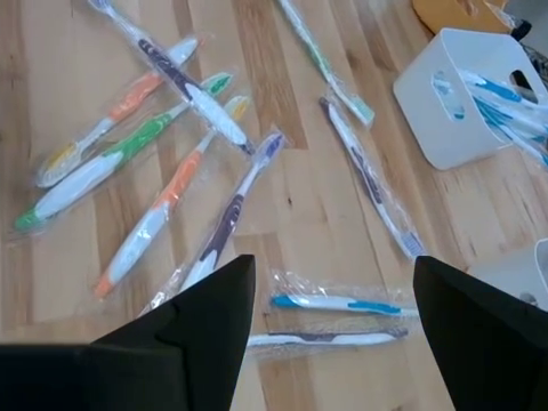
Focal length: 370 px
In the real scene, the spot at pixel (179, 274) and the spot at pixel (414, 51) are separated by 17.2 in, point to point.
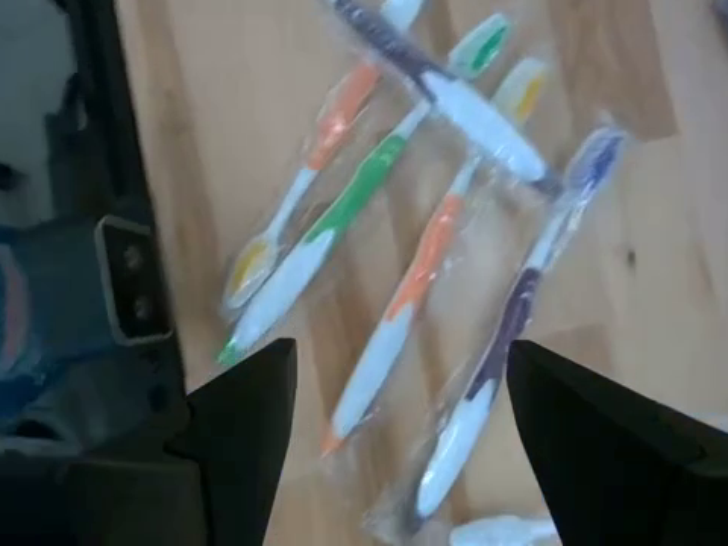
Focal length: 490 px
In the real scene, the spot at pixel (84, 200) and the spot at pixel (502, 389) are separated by 7.0 in, point to point.
